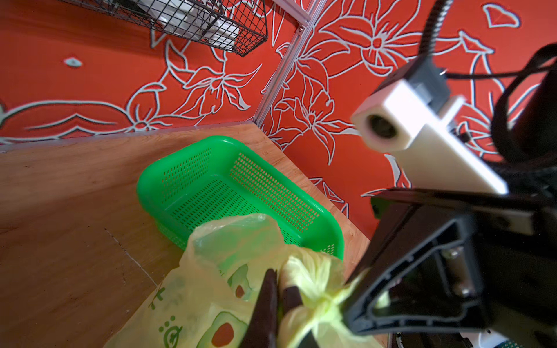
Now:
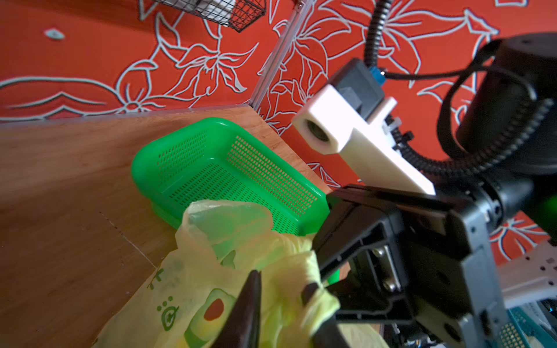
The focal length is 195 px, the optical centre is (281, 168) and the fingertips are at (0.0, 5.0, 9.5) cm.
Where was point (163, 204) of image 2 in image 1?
[166, 221]
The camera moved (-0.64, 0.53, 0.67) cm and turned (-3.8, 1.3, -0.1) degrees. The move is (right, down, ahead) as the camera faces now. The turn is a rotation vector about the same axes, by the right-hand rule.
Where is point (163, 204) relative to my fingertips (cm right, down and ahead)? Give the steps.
In image 1: (166, 221)
Lens distortion: small
Corrected for the turn = (166, 221) rotated by (3.8, -1.3, 0.1) degrees = (162, 208)
Disparity in y = 208 − 204 = 4 px, too small to triangulate
Depth by eye ≈ 26.4 cm
Right of the camera ≈ -16.0 cm
Down from the camera ≈ 4.6 cm
From the fingertips = (right, down, depth) − fingertips = (-16.0, 4.6, 26.4) − (0.0, 5.0, 9.5) = (-16.0, -0.4, 16.9) cm
Between the fingers? no
